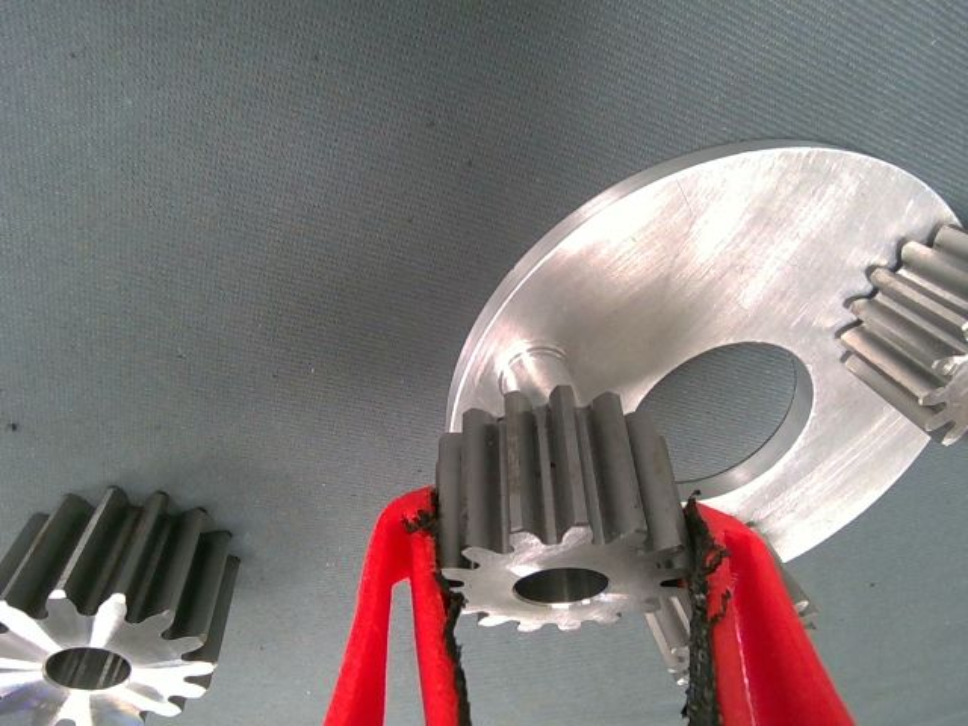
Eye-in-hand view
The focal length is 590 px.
<question>Hit the smaller gear at [909, 339] from its right side, as seen in the image: would it move toward the picture's middle? Format: JSON</question>
<answer>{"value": "yes"}</answer>
<question>Measuring x from the photo's centre, increasing to the left, is the round steel plate at [728, 245]'s horizontal error positive or negative? Format: JSON</question>
<answer>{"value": "negative"}</answer>
<question>If this scene were split into depth-ordered layers for compositing, would the layer for the smaller gear at [909, 339] sit above the layer for the larger gear at [563, 525]? Format: JSON</question>
<answer>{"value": "no"}</answer>
<question>Counting the larger gear at [563, 525] and the smaller gear at [909, 339], how many lie further right in the image than the smaller gear at [909, 339]: none or one? Format: JSON</question>
<answer>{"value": "none"}</answer>
